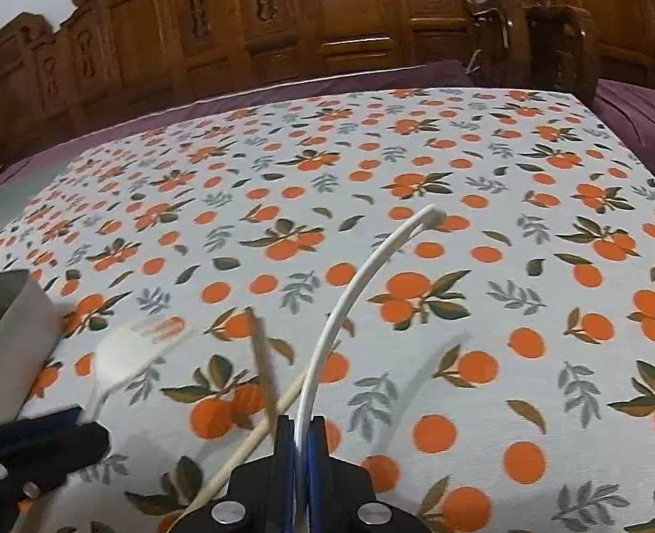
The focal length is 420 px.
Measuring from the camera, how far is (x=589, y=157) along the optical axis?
361 millimetres

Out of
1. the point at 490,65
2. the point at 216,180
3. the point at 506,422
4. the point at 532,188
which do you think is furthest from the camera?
the point at 490,65

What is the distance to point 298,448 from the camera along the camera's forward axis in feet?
0.35

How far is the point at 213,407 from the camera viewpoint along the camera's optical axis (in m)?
0.21

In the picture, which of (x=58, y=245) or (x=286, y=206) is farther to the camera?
(x=58, y=245)

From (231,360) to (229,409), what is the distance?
0.03 meters

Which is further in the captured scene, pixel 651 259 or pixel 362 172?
pixel 362 172

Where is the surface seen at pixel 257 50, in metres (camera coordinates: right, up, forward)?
(-0.202, 0.671, 1.160)

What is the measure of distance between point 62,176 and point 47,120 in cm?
112.4

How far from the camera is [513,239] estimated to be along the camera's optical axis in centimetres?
27.6

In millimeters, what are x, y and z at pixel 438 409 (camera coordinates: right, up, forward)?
(54, -67, 188)

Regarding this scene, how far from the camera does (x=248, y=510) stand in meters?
0.07

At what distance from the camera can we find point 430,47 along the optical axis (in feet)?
3.46

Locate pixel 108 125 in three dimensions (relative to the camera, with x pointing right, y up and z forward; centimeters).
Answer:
(-79.3, 55.4, 135.0)

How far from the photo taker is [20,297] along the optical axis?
9.51 inches

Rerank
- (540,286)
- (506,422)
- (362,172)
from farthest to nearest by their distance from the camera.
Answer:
1. (362,172)
2. (540,286)
3. (506,422)

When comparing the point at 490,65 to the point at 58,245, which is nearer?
the point at 58,245

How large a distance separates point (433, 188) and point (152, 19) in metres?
1.31

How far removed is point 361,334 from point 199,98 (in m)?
1.25

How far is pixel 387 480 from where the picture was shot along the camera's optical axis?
0.17 m

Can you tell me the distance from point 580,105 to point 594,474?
52.5 centimetres

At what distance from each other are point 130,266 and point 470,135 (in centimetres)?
36.2

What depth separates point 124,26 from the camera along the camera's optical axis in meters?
1.18
